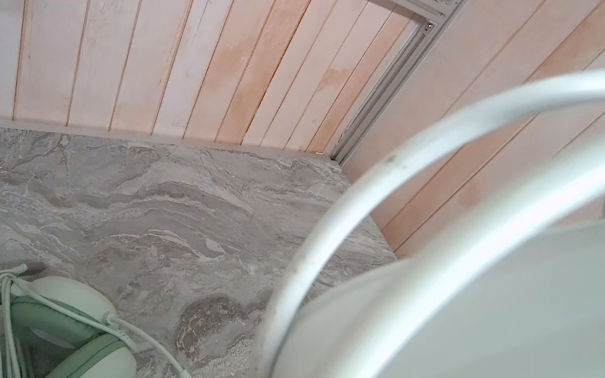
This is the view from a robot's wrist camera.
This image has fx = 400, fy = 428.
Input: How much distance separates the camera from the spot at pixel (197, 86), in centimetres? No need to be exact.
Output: The spot at pixel (197, 86) sits about 72 cm away.
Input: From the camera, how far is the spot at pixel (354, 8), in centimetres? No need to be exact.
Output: 77 cm, roughly.
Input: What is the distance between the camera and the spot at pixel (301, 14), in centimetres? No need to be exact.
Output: I'd estimate 72 cm.
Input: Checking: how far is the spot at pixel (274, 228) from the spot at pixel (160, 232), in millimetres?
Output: Approximately 211 mm.
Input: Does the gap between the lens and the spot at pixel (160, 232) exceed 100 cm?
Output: No
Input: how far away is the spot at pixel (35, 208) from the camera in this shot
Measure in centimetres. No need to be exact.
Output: It's 50 cm away.
